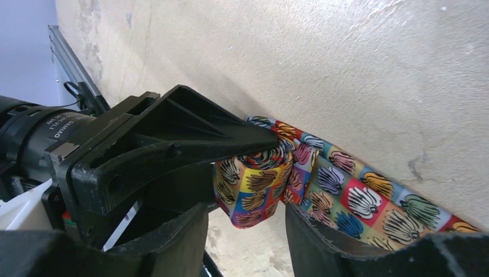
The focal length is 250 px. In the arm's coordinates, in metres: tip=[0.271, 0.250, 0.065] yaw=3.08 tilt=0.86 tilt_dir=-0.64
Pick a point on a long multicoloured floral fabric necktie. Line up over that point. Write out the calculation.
Long multicoloured floral fabric necktie: pixel (304, 173)
Where the gripper would land: (283, 181)
Gap right in the image: about 0.012 m
Gap up in the image: about 0.008 m
Image right, in the arm's axes = (cos(yaw), sin(yaw)) = (cos(3.08), sin(3.08)) = (-0.998, 0.062)
Image up, in the arm's axes = (-sin(yaw), cos(yaw)) = (-0.062, -0.998)
Move = gap right * image right + gap up * image up = 0.012 * (-0.998, 0.062) + 0.008 * (-0.062, -0.998) = (-0.012, -0.007) m
Goal = tip + move = (0.271, 0.250) + (-0.012, -0.007) = (0.259, 0.243) m
Length of the move = sqrt((-0.012)^2 + (-0.007)^2) = 0.014 m
Already lined up (within 0.02 m)? 0.014 < 0.02, so yes
